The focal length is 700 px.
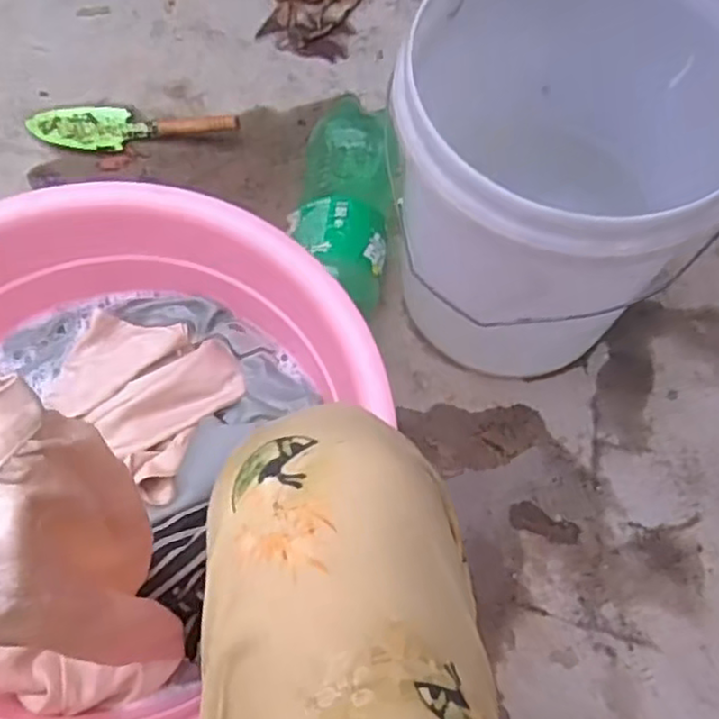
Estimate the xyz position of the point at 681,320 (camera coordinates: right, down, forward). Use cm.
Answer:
(36.1, -4.3, 78.3)

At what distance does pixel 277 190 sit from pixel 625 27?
1.345ft

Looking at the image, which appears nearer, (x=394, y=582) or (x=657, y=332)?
(x=394, y=582)

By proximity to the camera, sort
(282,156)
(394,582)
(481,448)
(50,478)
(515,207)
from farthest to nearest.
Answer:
(282,156)
(481,448)
(515,207)
(50,478)
(394,582)

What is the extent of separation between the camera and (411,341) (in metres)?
0.78

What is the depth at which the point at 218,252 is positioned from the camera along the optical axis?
24.22 inches

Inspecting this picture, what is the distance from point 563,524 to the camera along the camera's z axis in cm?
70.8

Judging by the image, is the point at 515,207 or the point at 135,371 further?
the point at 135,371

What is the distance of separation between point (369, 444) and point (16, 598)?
18.4 cm

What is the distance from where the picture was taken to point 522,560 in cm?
69.4

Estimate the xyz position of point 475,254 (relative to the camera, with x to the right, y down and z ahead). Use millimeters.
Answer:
(97, -87, 588)

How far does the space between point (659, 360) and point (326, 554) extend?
0.62 meters

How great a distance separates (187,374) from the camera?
26.02 inches

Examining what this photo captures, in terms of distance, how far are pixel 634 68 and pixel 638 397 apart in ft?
1.09

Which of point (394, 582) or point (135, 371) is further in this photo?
point (135, 371)

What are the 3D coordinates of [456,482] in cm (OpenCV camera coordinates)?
(10.1, 12.9, 71.9)

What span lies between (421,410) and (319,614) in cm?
50.1

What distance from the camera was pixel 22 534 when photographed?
12.55 inches

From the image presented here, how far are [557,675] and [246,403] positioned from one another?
1.304 feet

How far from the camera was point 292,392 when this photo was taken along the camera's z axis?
670mm

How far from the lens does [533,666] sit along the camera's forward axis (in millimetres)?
655

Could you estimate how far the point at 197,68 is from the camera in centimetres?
93.1

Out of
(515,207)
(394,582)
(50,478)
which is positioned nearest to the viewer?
(394,582)
